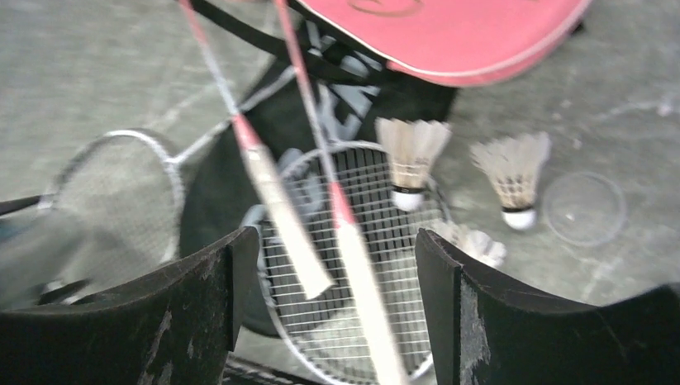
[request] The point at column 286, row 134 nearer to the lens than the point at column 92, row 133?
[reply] Yep.
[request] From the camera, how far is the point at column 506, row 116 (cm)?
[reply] I'd say 34.1 centimetres.
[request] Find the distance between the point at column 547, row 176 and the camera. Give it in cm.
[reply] About 32.8 centimetres from the camera.
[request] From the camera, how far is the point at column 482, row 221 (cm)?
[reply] Depth: 34.1 centimetres.
